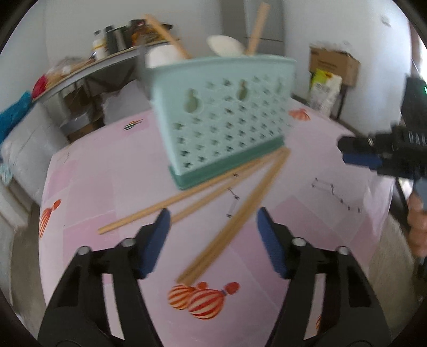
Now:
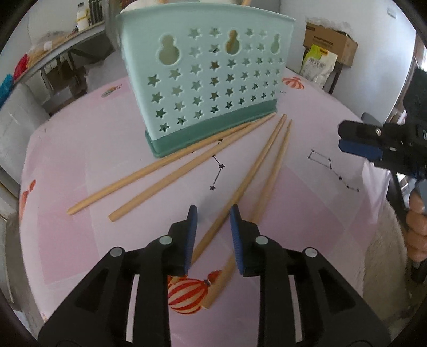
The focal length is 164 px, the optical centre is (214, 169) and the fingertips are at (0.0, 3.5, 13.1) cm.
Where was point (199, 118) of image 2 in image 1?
[216, 156]
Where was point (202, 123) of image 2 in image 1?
[219, 161]
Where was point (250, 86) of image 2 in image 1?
[259, 126]
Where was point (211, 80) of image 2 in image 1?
[226, 124]
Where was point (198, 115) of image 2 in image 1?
[215, 154]
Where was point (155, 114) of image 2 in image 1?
[180, 154]
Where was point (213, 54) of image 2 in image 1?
[227, 101]
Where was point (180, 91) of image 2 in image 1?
[200, 134]
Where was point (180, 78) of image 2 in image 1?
[200, 123]
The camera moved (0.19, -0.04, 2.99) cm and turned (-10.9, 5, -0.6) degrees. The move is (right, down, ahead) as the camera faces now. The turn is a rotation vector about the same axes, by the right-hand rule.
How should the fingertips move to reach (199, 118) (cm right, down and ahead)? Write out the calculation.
Same point in image 1: (216, 156)
Lens distortion: small
Without the rotation = (216, 156) rotated by (10.9, -5, 0.6) degrees = (202, 124)
Shift in y = 124 − 118 = 6 px, too small to triangulate
Depth ≈ 16.4 cm
Right of the camera ≈ -1.6 cm
Down from the camera ≈ -5.3 cm
From the fingertips = (right, down, depth) − fingertips = (-1.6, -5.3, 16.4) − (0.0, 3.5, 13.1) = (-1.6, -8.8, 3.3) cm
If I closed now, would that point be between the fingertips? no
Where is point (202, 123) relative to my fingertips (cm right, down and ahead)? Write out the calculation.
Same point in image 1: (219, 161)
Lens distortion: small
Without the rotation = (219, 161) rotated by (10.9, -5, 0.6) degrees = (205, 129)
Shift in y = 129 − 123 = 6 px, too small to triangulate
Depth ≈ 17.0 cm
Right of the camera = (x − centre x) × depth / focal length = (202 − 214) × 17.0 / 164 = -1.2 cm
Down from the camera = (y − centre y) × depth / focal length = (123 − 169) × 17.0 / 164 = -4.8 cm
From the fingertips = (right, down, depth) − fingertips = (-1.2, -4.8, 17.0) − (0.0, 3.5, 13.1) = (-1.2, -8.3, 3.9) cm
If I closed now, would that point be between the fingertips? no
